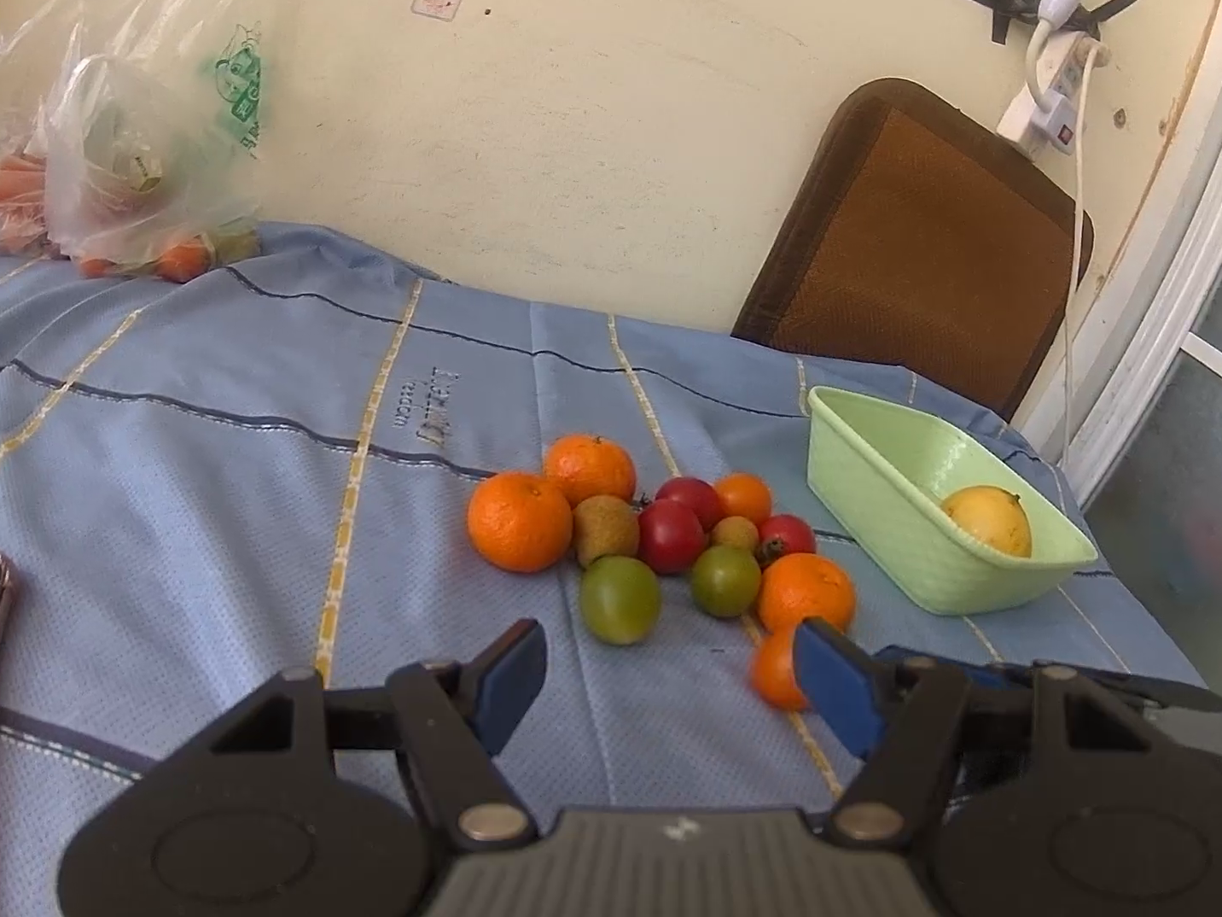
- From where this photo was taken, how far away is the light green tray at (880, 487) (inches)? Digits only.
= 13.0
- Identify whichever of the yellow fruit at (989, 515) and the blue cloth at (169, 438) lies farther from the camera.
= yellow fruit
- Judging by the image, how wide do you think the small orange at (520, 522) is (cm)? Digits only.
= 3.9
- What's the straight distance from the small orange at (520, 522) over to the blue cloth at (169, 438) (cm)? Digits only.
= 15.5
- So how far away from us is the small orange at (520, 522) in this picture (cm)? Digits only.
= 21.8
